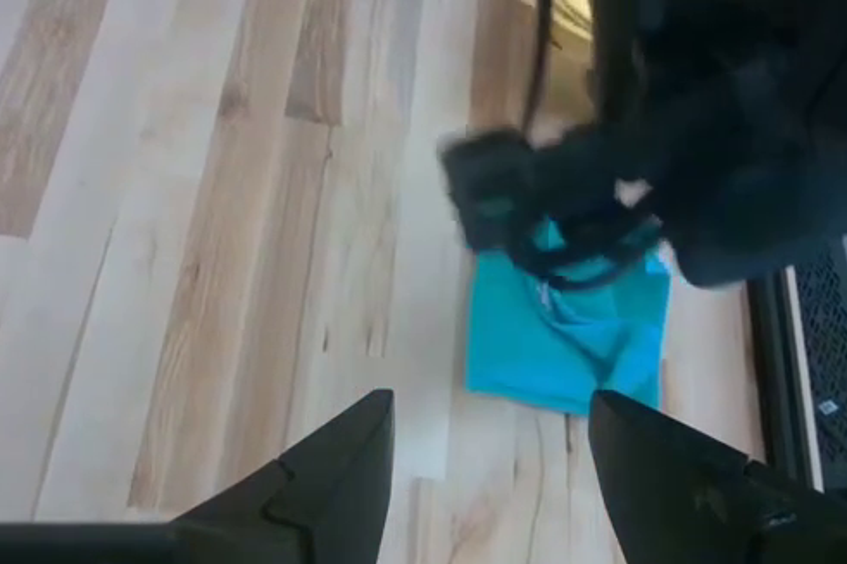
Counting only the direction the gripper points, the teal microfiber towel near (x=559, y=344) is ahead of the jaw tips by 24.0 cm.
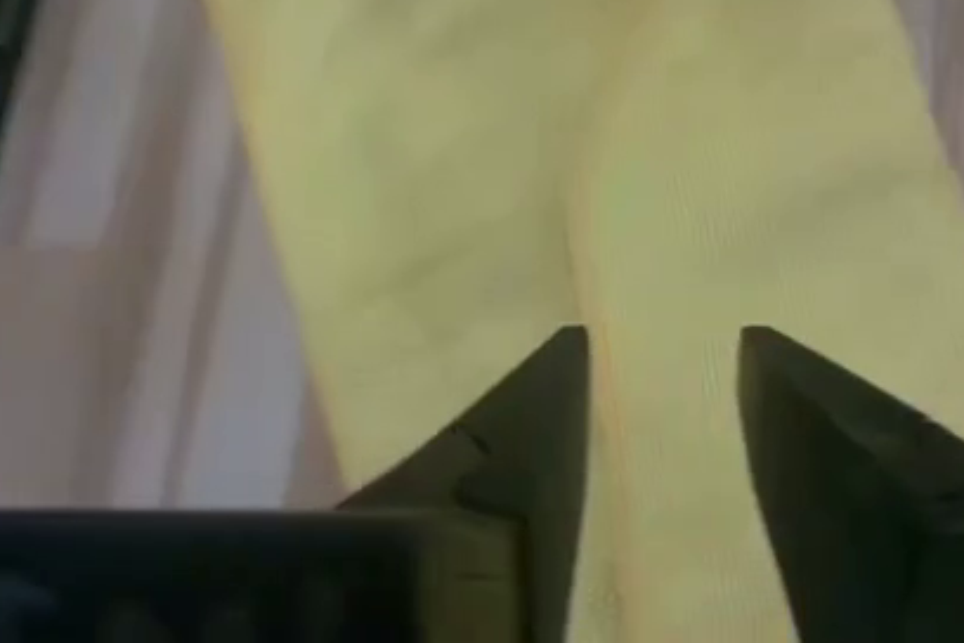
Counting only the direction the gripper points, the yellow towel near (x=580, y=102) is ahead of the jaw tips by 13.4 cm.
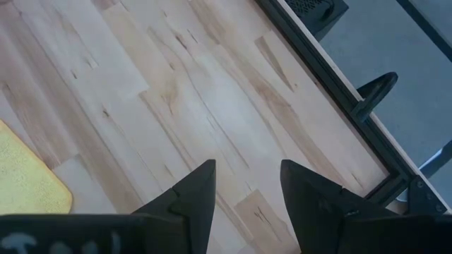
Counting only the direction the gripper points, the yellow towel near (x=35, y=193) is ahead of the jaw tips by 15.5 cm.
